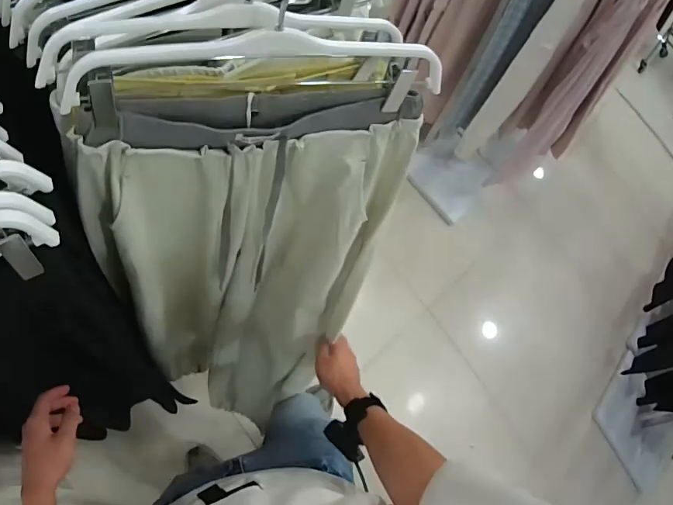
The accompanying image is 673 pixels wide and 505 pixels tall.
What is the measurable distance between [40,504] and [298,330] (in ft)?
1.50

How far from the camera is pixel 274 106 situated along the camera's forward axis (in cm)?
42.6

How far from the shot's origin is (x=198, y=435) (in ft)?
4.61

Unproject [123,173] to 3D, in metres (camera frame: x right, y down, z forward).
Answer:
(-0.203, -0.076, 0.421)

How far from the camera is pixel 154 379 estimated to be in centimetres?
88.4

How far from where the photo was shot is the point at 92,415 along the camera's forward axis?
84.2 centimetres

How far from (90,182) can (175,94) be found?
0.13 meters

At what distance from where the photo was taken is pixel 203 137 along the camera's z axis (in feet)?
1.38

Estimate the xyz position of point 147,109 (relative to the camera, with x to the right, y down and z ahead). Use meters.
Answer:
(-0.160, -0.125, 0.376)

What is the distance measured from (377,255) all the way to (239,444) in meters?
0.81

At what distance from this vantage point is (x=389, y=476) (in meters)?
0.53

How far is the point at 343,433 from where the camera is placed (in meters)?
0.63

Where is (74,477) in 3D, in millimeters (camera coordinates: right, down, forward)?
(-672, 648, 1072)

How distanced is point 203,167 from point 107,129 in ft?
0.38

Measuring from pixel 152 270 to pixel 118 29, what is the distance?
13.15 inches

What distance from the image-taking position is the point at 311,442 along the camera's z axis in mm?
748

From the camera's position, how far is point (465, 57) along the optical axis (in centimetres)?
145.6
